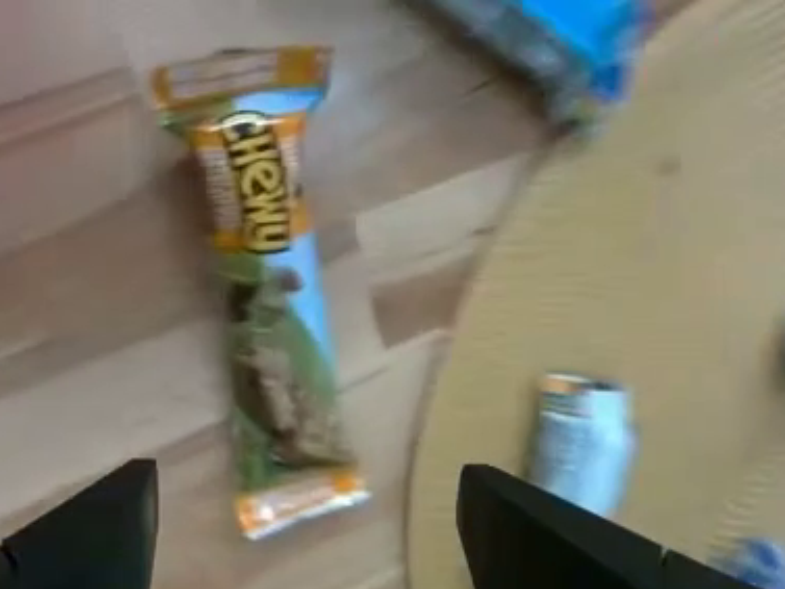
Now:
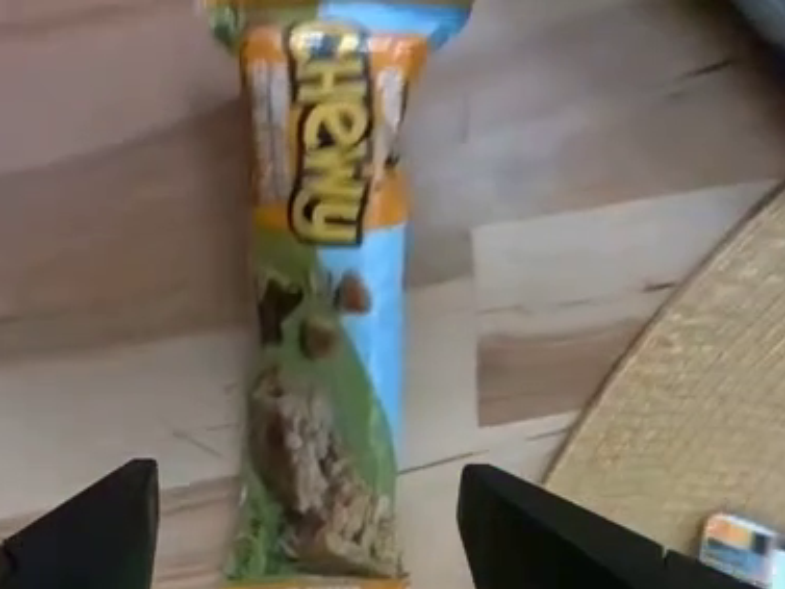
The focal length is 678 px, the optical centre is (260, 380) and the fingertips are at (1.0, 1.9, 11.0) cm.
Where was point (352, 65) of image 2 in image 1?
[265, 138]
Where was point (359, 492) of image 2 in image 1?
[317, 409]
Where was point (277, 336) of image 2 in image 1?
[244, 316]
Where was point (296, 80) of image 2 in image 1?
[231, 153]
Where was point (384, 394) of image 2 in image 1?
[321, 341]
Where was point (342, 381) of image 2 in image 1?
[292, 338]
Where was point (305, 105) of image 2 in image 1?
[239, 168]
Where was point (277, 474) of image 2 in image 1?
[258, 409]
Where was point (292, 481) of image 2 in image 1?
[271, 410]
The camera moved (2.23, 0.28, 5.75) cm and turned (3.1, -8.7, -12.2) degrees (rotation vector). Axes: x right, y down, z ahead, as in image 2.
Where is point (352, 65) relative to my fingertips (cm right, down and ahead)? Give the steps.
In image 1: (265, 138)
Lens distortion: small
Without the rotation = (265, 138) rotated by (-3.1, 8.7, 12.2) degrees = (415, 192)
Disparity in y = 192 - 65 = 127 px
Pixels from centre = 192 - 380 = -188 px
Depth = (focal length × move down - pixels from centre × move ahead) / disparity = (678 × 0.28 - (-188) × 5.75) / 127 = (189.84 - (-1081)) / 127 = 1270.84 / 127 = 10.0 cm
Right of the camera = (x - centre x) × depth / focal length = (352 - 260) × 10.0 / 678 = 1.4 cm
Down from the camera = (y - centre y) × depth / focal length = (65 - 380) × 10.0 / 678 = -4.6 cm
From the fingertips = (right, down, depth) - fingertips = (1.4, -4.6, 10.0) - (1.0, 1.9, 11.0) = (0.4, -6.5, -1.0) cm
Between the fingers? no
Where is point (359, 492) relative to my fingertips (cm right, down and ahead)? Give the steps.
In image 1: (317, 409)
Lens distortion: small
Without the rotation = (317, 409) rotated by (-3.1, 8.7, 12.2) degrees = (411, 470)
Disparity in x = 411 - 359 = 52 px
Pixels from centre = 411 - 260 = 151 px
Depth = (focal length × move right - pixels from centre × move ahead) / disparity = (678 × 2.23 - 151 × 5.75) / 52 = (1511.94 - 868.25) / 52 = 643.69 / 52 = 12.4 cm
Right of the camera = (x - centre x) × depth / focal length = (359 - 260) × 12.4 / 678 = 1.8 cm
Down from the camera = (y - centre y) × depth / focal length = (492 - 380) × 12.4 / 678 = 2.0 cm
From the fingertips = (right, down, depth) - fingertips = (1.8, 2.0, 12.4) - (1.0, 1.9, 11.0) = (0.8, 0.1, 1.4) cm
Between the fingers? maybe
